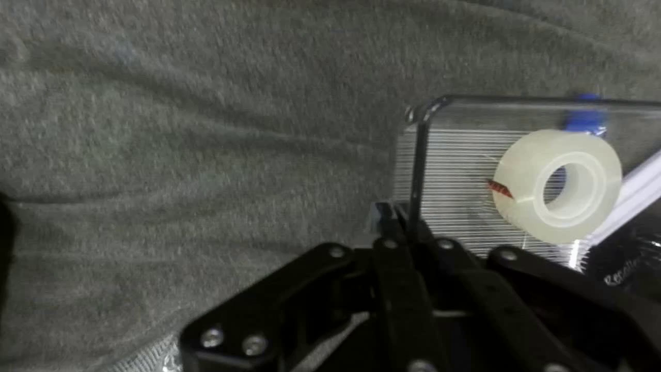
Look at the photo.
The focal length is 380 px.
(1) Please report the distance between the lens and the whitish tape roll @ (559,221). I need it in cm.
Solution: 20.2 cm
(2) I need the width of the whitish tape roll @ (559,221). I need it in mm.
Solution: 63 mm
